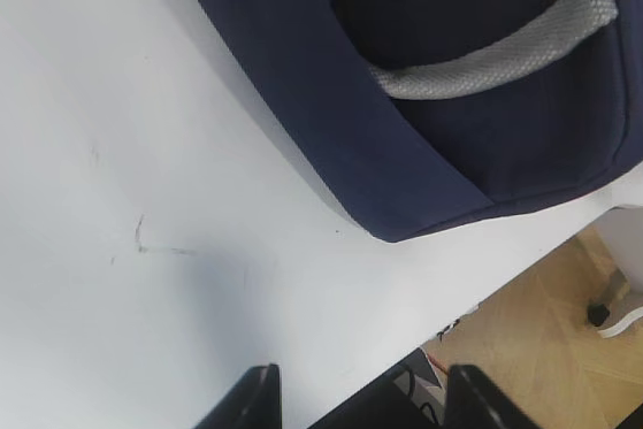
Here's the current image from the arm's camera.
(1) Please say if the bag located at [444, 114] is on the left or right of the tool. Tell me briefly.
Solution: Should be right.
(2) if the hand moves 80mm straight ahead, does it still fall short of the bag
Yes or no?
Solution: Yes
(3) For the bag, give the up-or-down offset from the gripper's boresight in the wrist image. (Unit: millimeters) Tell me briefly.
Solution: Jog 45mm up.
